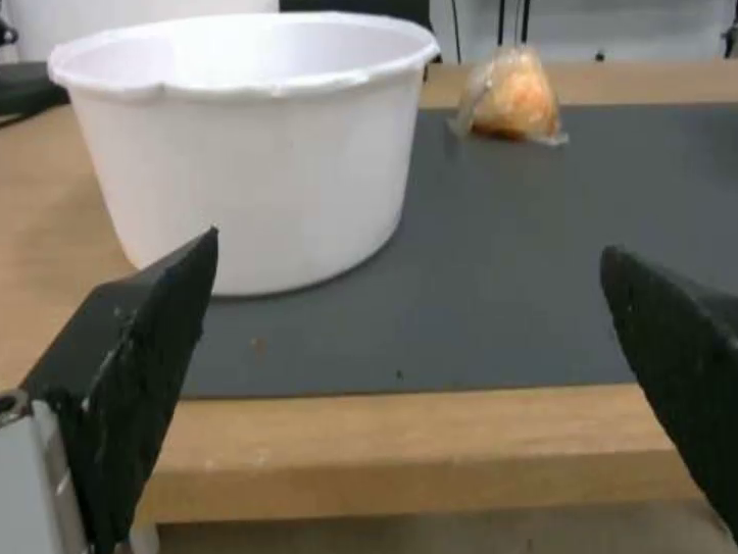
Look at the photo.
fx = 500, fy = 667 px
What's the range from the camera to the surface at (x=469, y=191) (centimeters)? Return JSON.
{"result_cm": 38.1}

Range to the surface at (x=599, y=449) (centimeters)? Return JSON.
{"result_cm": 20.5}

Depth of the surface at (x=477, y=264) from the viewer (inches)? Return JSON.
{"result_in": 12.0}

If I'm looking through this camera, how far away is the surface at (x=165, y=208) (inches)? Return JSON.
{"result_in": 9.9}

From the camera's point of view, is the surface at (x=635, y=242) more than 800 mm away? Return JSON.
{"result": false}

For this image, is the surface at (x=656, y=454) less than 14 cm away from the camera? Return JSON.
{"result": false}

